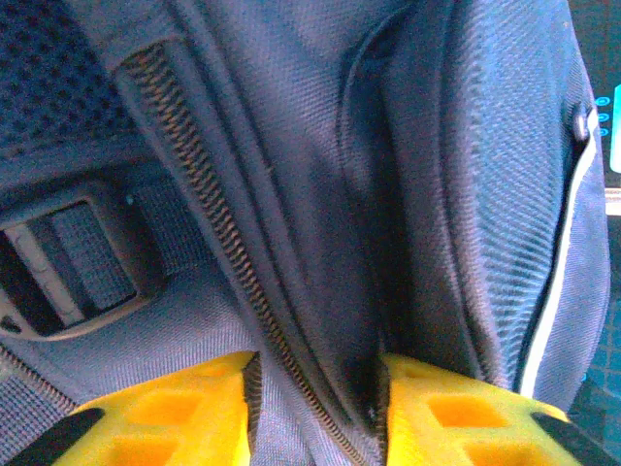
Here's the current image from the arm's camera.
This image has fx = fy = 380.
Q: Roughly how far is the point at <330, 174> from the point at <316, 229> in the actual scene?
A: 0.5 in
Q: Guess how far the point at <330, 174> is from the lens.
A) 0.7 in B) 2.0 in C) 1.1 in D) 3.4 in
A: D)
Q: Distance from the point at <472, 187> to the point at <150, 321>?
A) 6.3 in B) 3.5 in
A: B)
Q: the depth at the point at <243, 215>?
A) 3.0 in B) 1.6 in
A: A)
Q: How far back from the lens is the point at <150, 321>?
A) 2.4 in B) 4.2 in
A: B)
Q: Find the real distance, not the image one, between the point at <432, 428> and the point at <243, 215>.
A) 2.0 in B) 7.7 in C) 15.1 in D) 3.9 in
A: A)
